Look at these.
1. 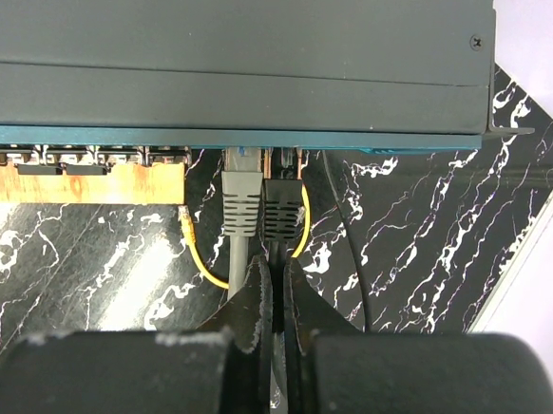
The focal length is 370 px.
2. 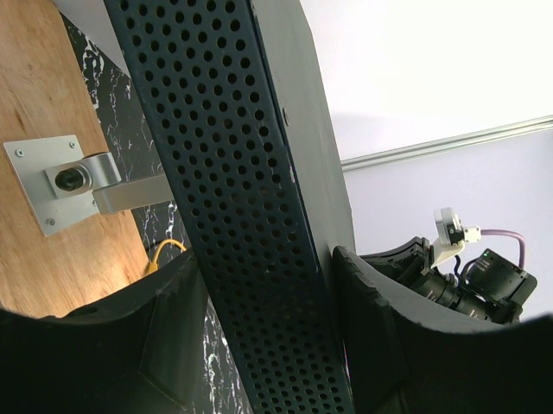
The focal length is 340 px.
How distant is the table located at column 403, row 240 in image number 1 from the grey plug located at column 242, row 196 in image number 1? The grey plug located at column 242, row 196 in image number 1 and the table located at column 403, row 240 in image number 1 sit about 41.3 cm from each other.
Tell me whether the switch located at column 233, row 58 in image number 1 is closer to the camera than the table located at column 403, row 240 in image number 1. Yes
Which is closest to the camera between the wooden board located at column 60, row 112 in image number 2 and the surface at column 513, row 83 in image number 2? The wooden board located at column 60, row 112 in image number 2 and the surface at column 513, row 83 in image number 2 differ in depth, and the closer of them is the wooden board located at column 60, row 112 in image number 2.
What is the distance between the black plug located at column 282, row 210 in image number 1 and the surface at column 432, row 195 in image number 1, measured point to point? The 3D distance between the black plug located at column 282, row 210 in image number 1 and the surface at column 432, row 195 in image number 1 comes to 42.1 cm.
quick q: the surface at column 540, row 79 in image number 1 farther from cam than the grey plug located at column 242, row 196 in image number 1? Yes
